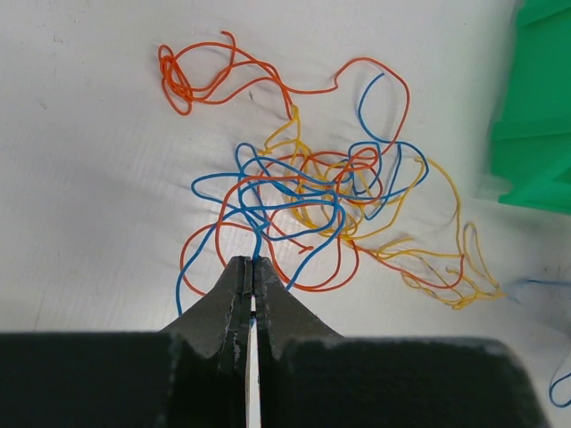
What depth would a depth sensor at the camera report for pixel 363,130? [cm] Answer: Pixel 363,130 appears at a camera distance of 29.6 cm.
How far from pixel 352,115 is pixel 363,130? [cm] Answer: The distance separating pixel 363,130 and pixel 352,115 is roughly 1.4 cm.
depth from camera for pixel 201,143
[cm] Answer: From where the picture was taken, pixel 201,143 is about 25.7 cm away.
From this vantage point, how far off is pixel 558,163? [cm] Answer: Pixel 558,163 is at a depth of 26.9 cm.
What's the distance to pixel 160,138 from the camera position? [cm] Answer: Pixel 160,138 lies at roughly 24.9 cm from the camera.
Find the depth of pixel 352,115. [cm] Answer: The distance between the lens and pixel 352,115 is 29.2 cm.
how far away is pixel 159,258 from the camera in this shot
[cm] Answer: In this image, the depth of pixel 159,258 is roughly 25.6 cm.
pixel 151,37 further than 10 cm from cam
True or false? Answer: True
